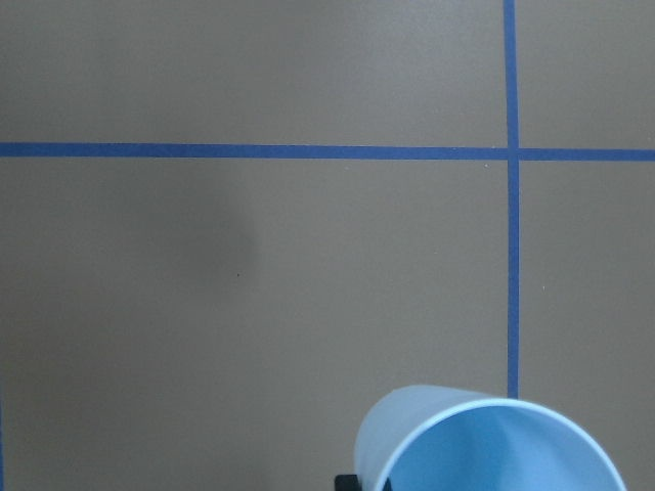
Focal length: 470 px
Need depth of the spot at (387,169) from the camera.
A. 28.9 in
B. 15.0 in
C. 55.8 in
B. 15.0 in
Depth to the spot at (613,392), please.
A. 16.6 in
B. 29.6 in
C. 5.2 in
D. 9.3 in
A. 16.6 in
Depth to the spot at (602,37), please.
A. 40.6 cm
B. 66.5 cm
A. 40.6 cm
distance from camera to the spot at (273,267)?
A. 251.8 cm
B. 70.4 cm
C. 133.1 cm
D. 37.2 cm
D. 37.2 cm
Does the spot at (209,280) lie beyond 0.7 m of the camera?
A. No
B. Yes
A. No
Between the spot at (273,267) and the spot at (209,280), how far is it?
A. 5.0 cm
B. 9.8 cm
A. 5.0 cm
